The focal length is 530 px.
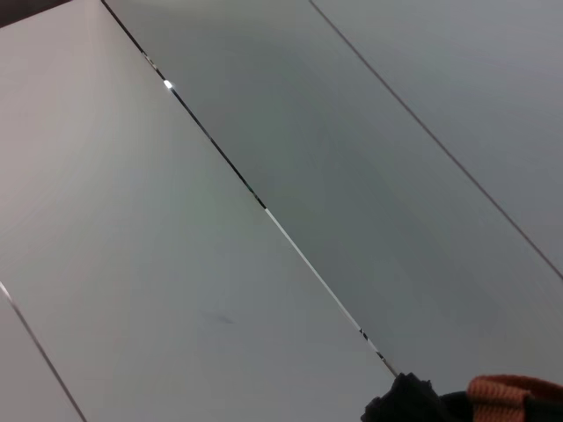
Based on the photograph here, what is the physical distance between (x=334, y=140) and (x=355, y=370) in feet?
1.237

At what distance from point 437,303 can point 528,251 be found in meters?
0.174

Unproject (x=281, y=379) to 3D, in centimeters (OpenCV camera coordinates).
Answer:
(-1.0, 25.4, 81.3)

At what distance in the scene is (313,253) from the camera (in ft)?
2.810

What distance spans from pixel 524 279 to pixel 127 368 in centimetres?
55.2

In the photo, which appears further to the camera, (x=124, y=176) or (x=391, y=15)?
(x=124, y=176)

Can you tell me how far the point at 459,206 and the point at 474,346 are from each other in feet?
0.658

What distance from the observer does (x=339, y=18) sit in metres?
0.578

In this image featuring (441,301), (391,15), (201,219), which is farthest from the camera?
(201,219)

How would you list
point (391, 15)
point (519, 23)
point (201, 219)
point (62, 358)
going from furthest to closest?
point (201, 219) > point (62, 358) > point (391, 15) > point (519, 23)

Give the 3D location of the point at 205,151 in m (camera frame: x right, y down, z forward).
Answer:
(-0.144, -0.107, 0.938)

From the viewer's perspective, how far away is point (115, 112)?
0.939 m

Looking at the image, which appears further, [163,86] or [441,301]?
[163,86]

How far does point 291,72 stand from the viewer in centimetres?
68.5

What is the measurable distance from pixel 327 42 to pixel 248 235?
0.381m

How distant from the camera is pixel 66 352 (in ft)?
2.550

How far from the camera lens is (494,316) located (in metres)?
0.607

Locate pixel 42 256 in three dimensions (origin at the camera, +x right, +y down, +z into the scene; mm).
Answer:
(-374, 67, 822)

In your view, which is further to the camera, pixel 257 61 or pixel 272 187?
pixel 272 187

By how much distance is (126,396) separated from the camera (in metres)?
0.769

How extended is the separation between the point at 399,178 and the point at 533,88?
200 millimetres

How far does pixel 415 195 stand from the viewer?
2.007 feet

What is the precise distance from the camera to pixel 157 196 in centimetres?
89.0
